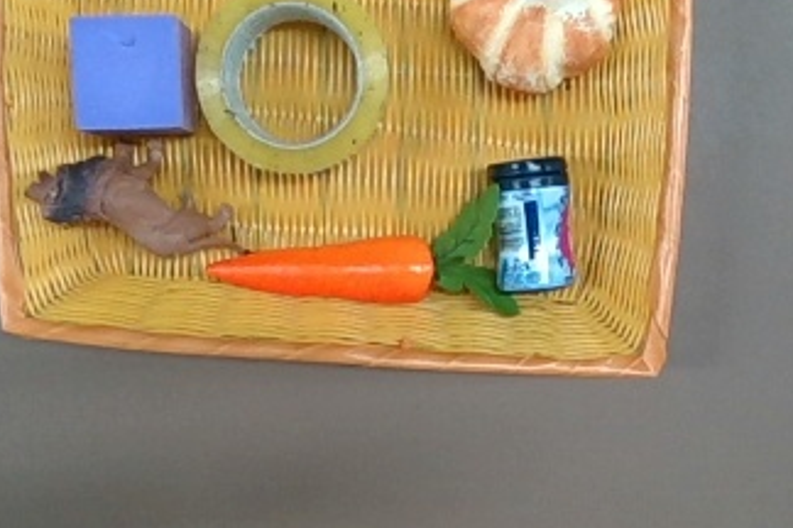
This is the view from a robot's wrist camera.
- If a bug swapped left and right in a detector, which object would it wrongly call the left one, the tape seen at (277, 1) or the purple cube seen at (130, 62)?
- The tape
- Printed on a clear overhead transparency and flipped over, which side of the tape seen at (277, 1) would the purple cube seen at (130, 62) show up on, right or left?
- Right
